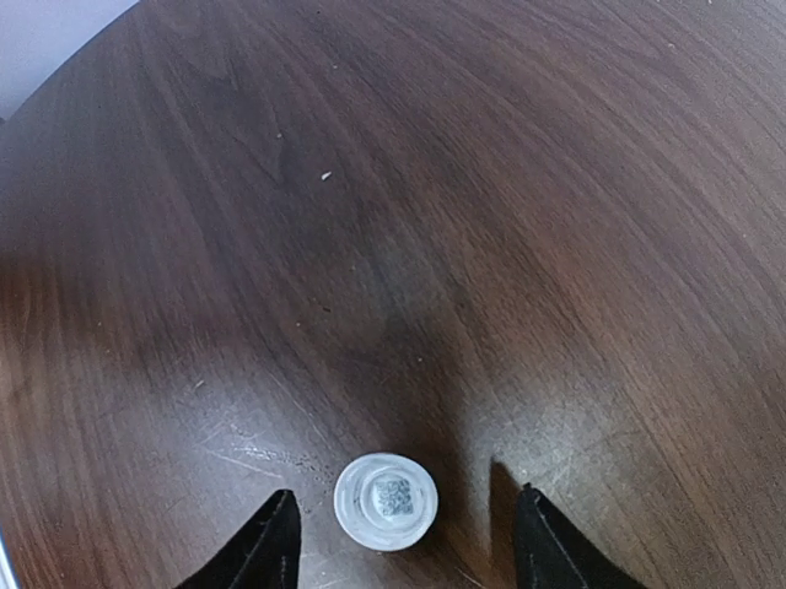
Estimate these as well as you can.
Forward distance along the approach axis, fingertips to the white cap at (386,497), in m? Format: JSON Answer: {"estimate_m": 0.022}
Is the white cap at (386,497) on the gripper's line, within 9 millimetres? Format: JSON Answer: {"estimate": false}
